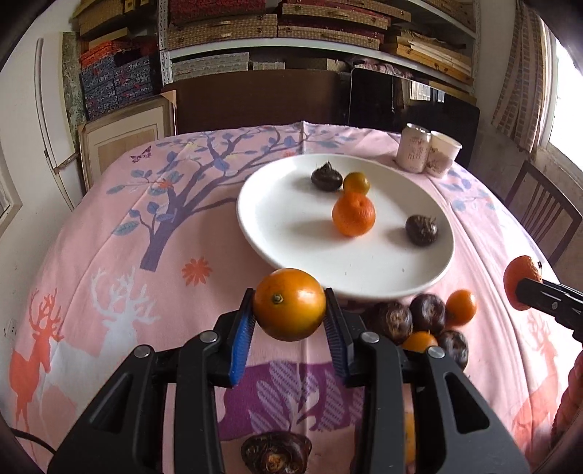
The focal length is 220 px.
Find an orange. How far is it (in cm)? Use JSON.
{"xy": [288, 298], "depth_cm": 9.8}
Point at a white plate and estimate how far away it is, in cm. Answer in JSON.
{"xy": [284, 216], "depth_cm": 25.9}
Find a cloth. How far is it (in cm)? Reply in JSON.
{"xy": [152, 255], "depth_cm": 21.7}
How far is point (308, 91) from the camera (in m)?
0.92
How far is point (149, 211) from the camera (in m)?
0.27
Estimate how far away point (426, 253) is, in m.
0.22
